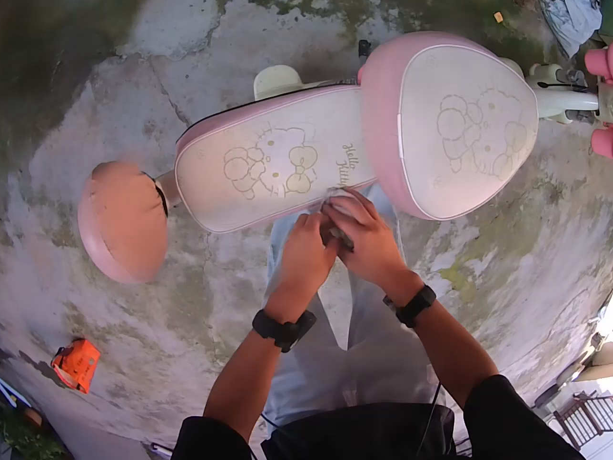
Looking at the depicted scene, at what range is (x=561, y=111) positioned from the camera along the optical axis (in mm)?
661

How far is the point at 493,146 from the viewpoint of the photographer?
32.5 cm

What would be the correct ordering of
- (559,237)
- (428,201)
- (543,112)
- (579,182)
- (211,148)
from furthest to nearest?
1. (559,237)
2. (579,182)
3. (543,112)
4. (211,148)
5. (428,201)

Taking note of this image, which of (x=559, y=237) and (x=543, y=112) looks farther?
(x=559, y=237)

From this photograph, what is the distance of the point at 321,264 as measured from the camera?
0.382 meters

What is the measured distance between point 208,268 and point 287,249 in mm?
882

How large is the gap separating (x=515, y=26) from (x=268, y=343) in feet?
4.638

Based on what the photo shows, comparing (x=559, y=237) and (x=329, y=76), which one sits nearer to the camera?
(x=329, y=76)

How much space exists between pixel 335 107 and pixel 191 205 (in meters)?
0.255

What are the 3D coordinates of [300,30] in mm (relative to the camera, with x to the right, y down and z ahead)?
(-33, -632, 775)

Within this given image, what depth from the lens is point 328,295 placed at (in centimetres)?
131.4

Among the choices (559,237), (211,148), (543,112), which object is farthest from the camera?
(559,237)

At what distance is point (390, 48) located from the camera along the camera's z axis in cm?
29.8

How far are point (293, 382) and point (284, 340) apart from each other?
0.588ft

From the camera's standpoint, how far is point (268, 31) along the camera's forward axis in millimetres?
770

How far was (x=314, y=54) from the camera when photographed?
0.833 meters

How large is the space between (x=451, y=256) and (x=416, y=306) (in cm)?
111.4

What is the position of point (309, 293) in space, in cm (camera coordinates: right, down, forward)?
(0.4, 8.1, 36.7)

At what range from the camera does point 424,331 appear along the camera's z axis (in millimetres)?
345

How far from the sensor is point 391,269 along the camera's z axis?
1.274 ft

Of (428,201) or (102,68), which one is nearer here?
(428,201)

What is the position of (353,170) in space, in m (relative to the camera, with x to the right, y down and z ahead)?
(0.071, -0.090, 0.432)

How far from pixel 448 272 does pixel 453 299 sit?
0.663 ft
